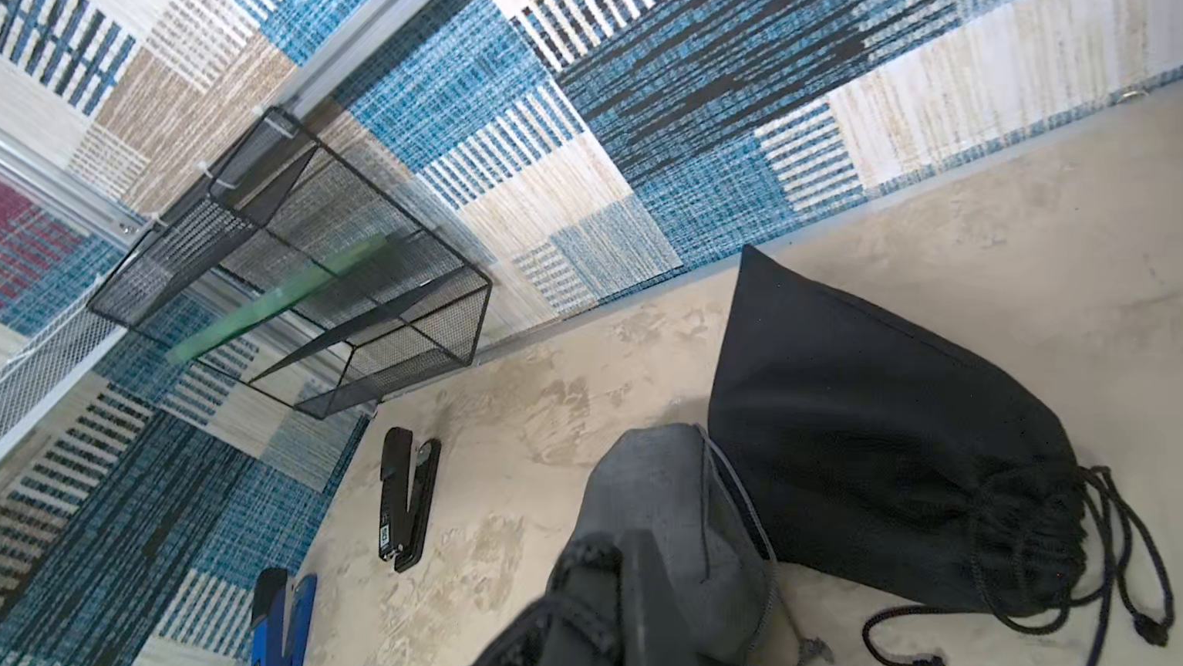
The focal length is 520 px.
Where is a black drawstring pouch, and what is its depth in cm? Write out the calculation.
Position in the image: (920, 485)
Endpoints: (825, 572), (1018, 383)
Size in pixels = √((1018 - 825)² + (572 - 383)²) = 270 px
Real size ≈ 14.7 cm
Depth = focal length · real size / size in pixels = 520 · 14.7 / 270 = 28.3 cm
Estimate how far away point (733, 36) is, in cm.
45.7
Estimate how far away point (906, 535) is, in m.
0.27
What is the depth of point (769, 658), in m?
0.33
